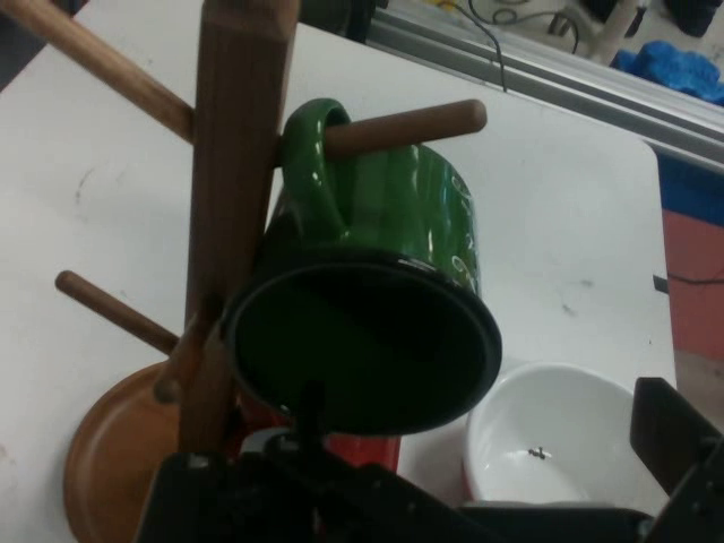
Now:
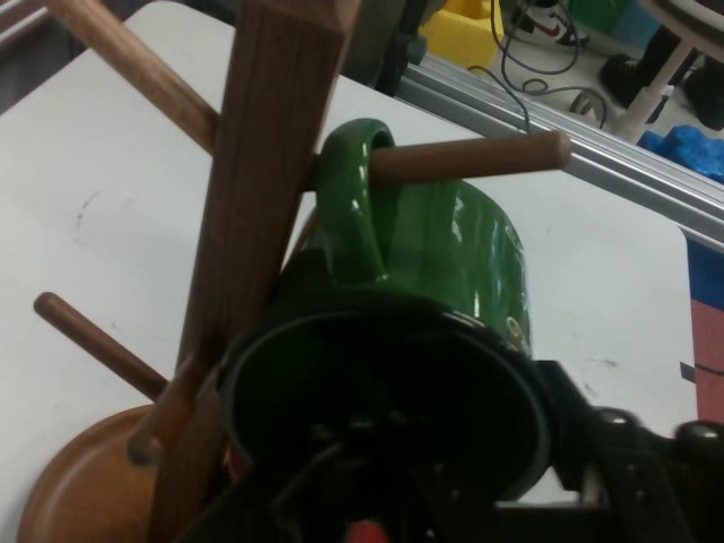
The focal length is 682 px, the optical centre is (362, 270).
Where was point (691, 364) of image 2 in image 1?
[664, 276]
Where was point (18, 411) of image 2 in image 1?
[47, 378]
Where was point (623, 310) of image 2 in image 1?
[598, 231]
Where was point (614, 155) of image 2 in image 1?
[587, 79]
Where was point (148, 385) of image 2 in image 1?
[162, 342]
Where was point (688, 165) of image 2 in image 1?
[660, 81]
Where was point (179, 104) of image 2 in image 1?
[159, 106]
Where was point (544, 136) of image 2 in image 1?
[462, 105]
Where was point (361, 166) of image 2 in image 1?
[317, 143]
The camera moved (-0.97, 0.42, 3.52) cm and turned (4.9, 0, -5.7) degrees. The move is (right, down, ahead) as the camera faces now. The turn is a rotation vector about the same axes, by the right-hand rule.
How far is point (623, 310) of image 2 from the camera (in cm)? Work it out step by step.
Same point in image 1: (598, 231)
Lens distortion: small
With the camera's turn undone = (598, 231) rotated by (-4.9, 0, 5.7) degrees = (598, 313)
Disparity in x = 598 - 623 = -25 px
Pixels from centre = 598 - 362 = 236 px
Depth = (focal length * move right - pixels from centre * move ahead) / disparity = (682 * (-0.97) - 236 * 3.52) / (-25) = (-661.54 - 830.72) / (-25) = -1492.26 / (-25) = 59.7 cm
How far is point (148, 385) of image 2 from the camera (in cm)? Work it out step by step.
Same point in image 1: (162, 342)
Lens distortion: small
With the camera's turn undone = (162, 342) rotated by (-4.9, 0, 5.7) degrees = (151, 381)
Disparity in y = 381 - 385 = -4 px, too small to triangulate
Depth by eye ~ 25.8 cm
